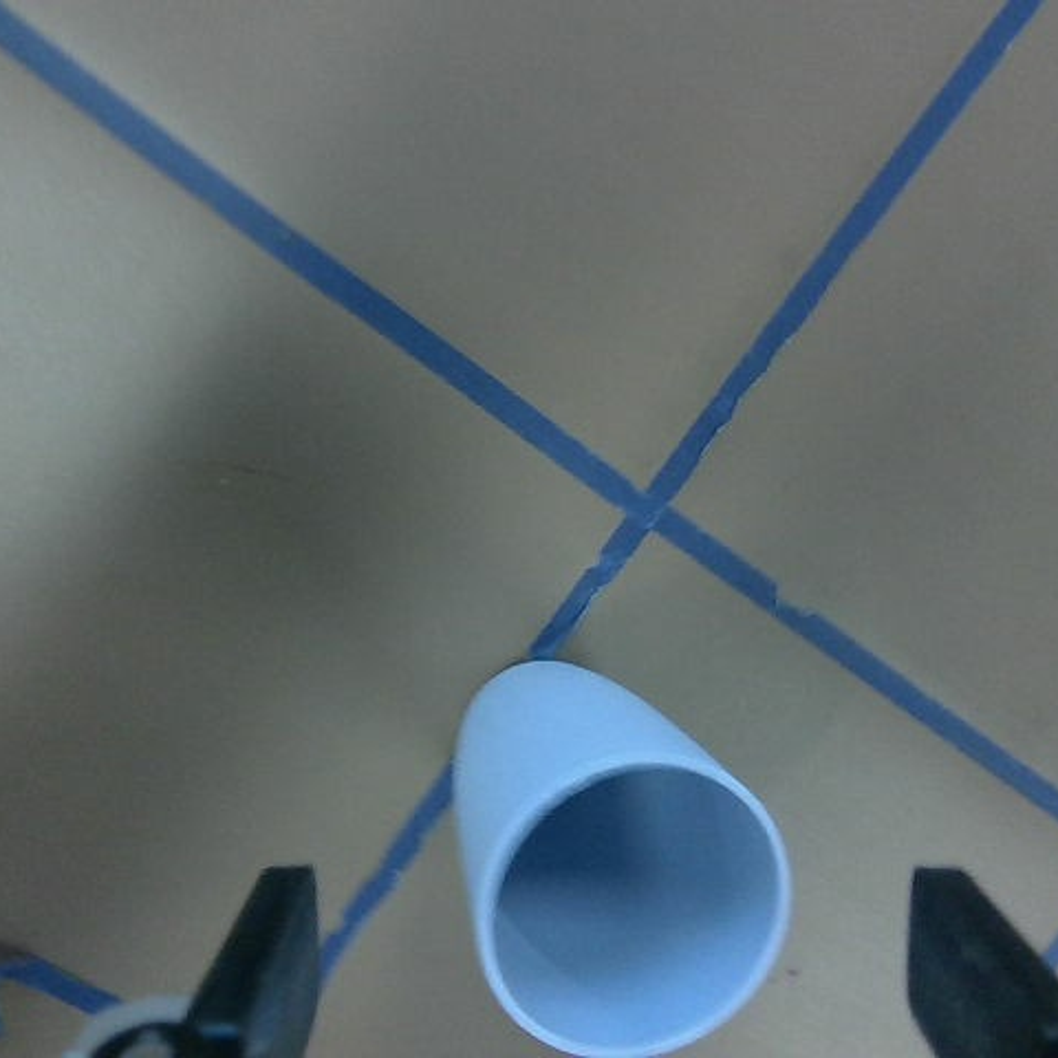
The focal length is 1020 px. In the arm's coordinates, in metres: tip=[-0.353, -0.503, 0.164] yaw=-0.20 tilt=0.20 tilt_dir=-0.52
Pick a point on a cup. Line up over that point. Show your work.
Cup: at (624, 869)
Spot straight below the gripper: (463, 618)
Gap right in the picture ≈ 0.042 m
Gap up in the picture ≈ -0.072 m
Picture right, in the arm's axes = (cos(yaw), sin(yaw)) = (cos(-0.20), sin(-0.20)) = (0.980, -0.199)
Picture up, in the arm's axes = (-sin(yaw), cos(yaw)) = (0.199, 0.980)
Move = gap right × picture right + gap up × picture up = 0.042 × (0.980, -0.199) + (-0.072) × (0.199, 0.980) = (0.027, -0.079) m
Goal = tip + move = (-0.353, -0.503) + (0.027, -0.079) = (-0.326, -0.582) m
Distance to move = √(0.027² + (-0.079)²) = 0.083 m
Lined up before the move (within 0.02 m)? 0.083 ≥ 0.02, so no
